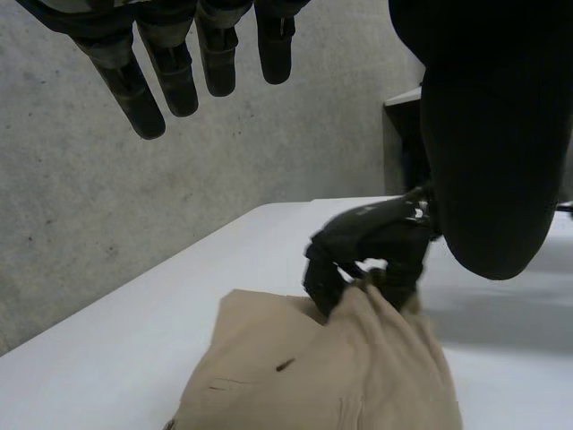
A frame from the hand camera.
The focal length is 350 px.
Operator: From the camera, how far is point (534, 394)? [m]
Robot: 0.261 m.
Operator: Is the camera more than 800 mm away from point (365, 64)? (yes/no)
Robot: Yes.
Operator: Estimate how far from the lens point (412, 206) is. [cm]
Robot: 29.2 cm.
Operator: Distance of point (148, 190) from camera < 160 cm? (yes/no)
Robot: Yes.
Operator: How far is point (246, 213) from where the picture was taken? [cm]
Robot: 96.5 cm.
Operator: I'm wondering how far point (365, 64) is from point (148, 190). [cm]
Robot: 118.3 cm.
